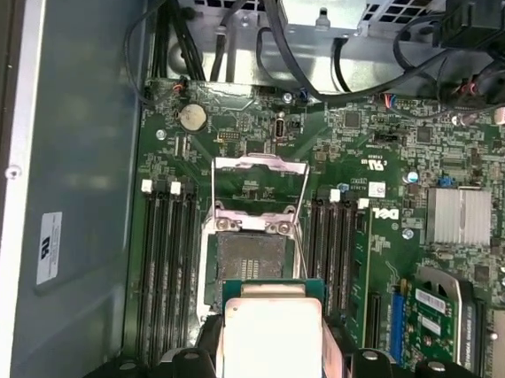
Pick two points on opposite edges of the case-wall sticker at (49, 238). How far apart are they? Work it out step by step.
Real span ≈ 3.0 cm
Opposite edges: (46, 280), (52, 212)
Apparent span = √((52 − 46)² + (280 − 212)²) = 68 px
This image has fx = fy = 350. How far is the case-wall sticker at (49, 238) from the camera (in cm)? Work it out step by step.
Depth = focal length × real span ÷ apparent span = 350 × 3.0 ÷ 68 = 15.4 cm
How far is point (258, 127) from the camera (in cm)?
27.3
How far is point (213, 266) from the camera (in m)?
0.263
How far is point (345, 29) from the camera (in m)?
0.197
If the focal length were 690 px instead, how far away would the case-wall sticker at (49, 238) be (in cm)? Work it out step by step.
Depth = focal length × real span ÷ apparent span = 690 × 3.0 ÷ 68 = 30.4 cm
